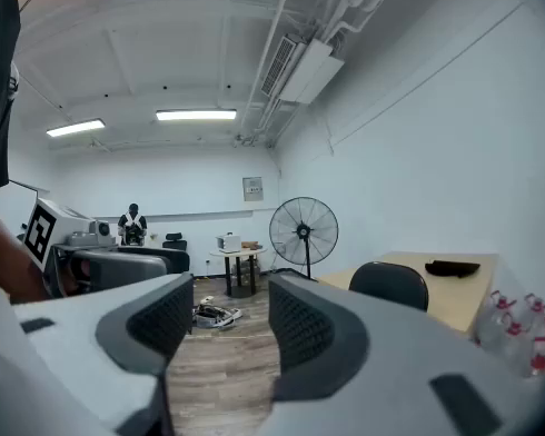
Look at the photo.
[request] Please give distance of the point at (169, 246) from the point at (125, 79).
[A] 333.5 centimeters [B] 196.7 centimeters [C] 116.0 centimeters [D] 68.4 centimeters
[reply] A
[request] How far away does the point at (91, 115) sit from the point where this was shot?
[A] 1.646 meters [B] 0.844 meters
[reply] A
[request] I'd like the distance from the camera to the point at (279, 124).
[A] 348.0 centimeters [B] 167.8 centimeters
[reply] A
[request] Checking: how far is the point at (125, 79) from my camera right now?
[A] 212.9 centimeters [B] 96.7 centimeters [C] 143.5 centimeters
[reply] C
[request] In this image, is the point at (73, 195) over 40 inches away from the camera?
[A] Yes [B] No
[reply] A
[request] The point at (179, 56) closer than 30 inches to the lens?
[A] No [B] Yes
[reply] A
